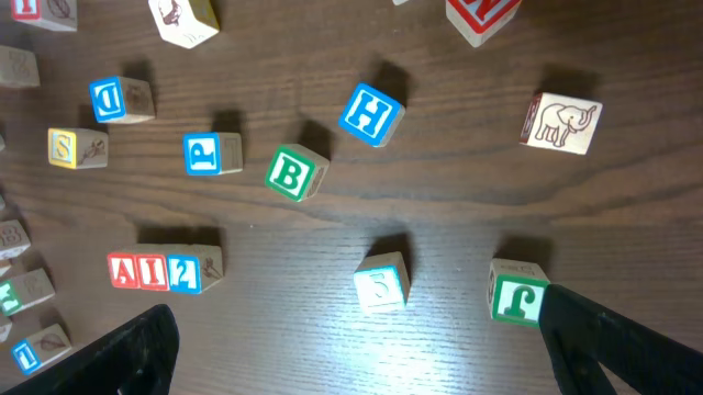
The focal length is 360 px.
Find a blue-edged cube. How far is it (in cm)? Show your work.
Pixel: (121, 94)
Endpoints: (122, 77), (122, 123)
Size in pixels = 123 − 77 = 46 px
Actual size ≈ 3.5 cm
Distance from the camera = focal length × actual size ÷ size in pixels = 360 × 3.5 ÷ 46 = 27.4 cm
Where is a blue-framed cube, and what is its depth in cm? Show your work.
Pixel: (211, 148)
Endpoints: (213, 133), (213, 175)
Size in pixels = 175 − 133 = 42 px
Actual size ≈ 3.0 cm
Distance from the camera = focal length × actual size ÷ size in pixels = 360 × 3.0 ÷ 42 = 25.7 cm
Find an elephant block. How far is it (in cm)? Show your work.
Pixel: (562, 116)
Endpoints: (556, 149), (566, 96)
Size in pixels = √((566 − 556)² + (149 − 96)²) = 54 px
Actual size ≈ 2.8 cm
Distance from the camera = focal length × actual size ÷ size in pixels = 360 × 2.8 ÷ 54 = 18.7 cm
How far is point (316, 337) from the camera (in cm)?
28.8
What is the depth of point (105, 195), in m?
0.32
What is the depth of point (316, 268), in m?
0.28
